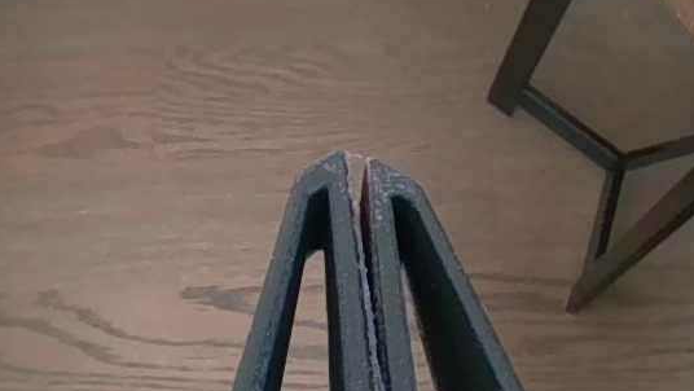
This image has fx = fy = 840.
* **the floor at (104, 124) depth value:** 83.3 centimetres
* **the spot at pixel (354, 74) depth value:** 87.3 centimetres
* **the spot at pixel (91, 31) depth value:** 86.8 centimetres
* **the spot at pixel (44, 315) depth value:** 76.1 centimetres
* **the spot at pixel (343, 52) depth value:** 88.1 centimetres
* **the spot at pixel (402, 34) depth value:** 89.3 centimetres
